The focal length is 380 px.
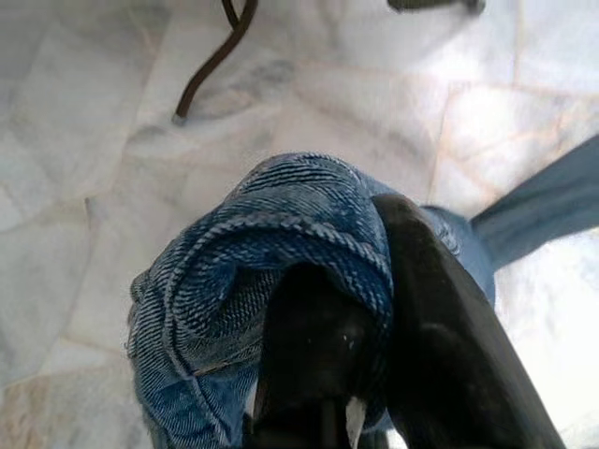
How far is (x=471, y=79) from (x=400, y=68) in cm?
12.5

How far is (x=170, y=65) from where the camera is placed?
31.65 inches

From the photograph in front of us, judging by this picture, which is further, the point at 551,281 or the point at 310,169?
the point at 551,281

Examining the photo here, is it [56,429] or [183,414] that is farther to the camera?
[56,429]

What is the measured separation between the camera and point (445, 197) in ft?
2.007

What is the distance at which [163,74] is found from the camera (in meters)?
0.802

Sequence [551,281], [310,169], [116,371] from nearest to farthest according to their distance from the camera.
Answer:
[310,169] → [551,281] → [116,371]

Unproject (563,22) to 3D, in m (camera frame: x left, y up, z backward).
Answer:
(-0.454, 0.334, -0.645)

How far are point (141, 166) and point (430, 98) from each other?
0.576 m

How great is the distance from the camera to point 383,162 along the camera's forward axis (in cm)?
65.4

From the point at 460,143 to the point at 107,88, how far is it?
72.8 centimetres

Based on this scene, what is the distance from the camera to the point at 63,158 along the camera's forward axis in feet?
2.634

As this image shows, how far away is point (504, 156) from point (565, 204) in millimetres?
114

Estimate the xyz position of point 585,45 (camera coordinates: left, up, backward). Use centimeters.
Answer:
(-47.9, 28.8, -62.9)

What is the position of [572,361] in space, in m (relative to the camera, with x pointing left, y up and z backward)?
(-0.386, -0.204, -0.529)

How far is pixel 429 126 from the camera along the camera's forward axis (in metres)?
0.643

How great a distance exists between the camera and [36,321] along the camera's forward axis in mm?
753

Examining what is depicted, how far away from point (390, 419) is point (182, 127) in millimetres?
784

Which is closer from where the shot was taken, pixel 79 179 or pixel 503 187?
pixel 503 187

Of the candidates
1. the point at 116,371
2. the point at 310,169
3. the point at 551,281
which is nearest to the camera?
the point at 310,169

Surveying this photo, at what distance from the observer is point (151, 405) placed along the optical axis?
0.090m

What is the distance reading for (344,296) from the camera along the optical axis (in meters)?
0.055

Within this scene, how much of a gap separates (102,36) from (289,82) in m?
0.459
